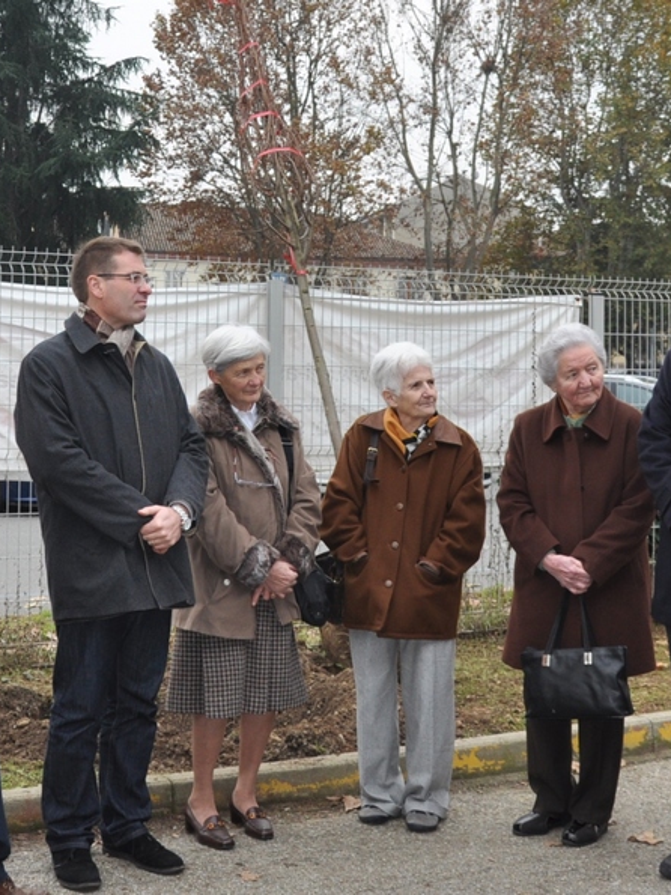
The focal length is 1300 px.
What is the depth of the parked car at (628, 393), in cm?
885.2
